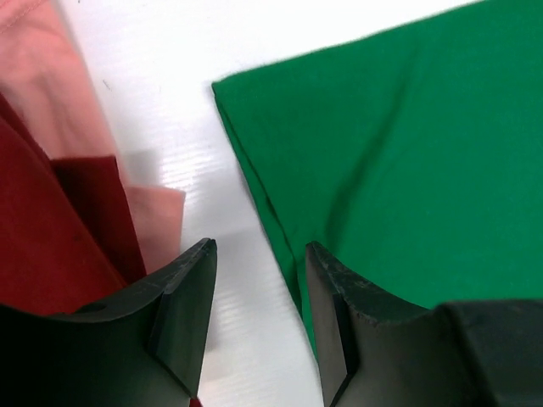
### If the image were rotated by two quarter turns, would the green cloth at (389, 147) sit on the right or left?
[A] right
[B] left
B

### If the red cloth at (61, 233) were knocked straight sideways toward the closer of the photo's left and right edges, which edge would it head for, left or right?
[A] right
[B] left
B

